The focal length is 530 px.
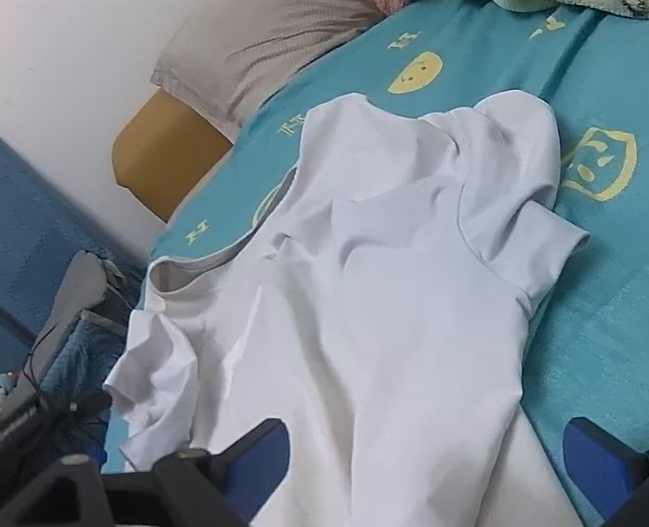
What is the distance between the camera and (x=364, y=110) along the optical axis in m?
0.416

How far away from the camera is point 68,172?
119.1 cm

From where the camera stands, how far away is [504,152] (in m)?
0.302

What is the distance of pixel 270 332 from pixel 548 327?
17.0 cm

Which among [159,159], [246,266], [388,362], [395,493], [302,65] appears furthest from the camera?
[159,159]

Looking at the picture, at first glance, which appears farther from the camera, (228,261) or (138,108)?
(138,108)

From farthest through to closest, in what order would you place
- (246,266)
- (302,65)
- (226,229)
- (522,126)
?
1. (302,65)
2. (226,229)
3. (246,266)
4. (522,126)

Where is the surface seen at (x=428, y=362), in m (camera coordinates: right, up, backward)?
(0.046, -0.044, -0.232)

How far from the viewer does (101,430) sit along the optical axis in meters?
1.007

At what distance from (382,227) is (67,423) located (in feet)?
3.095

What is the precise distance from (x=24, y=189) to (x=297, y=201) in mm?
1056

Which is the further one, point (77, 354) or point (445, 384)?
point (77, 354)

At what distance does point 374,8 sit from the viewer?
2.696ft

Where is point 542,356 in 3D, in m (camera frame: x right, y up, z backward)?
(0.091, -0.039, -0.209)

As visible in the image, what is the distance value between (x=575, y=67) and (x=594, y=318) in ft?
0.751

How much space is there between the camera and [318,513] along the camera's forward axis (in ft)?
0.694

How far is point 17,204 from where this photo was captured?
1.179 meters

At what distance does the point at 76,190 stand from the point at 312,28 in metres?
0.726

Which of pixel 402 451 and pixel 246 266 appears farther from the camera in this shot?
pixel 246 266

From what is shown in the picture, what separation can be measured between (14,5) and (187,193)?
63.3 cm

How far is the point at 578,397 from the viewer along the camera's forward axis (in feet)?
0.601

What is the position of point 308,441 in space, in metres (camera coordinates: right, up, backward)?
(-0.009, -0.084, -0.244)

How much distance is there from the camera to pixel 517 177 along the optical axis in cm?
28.5
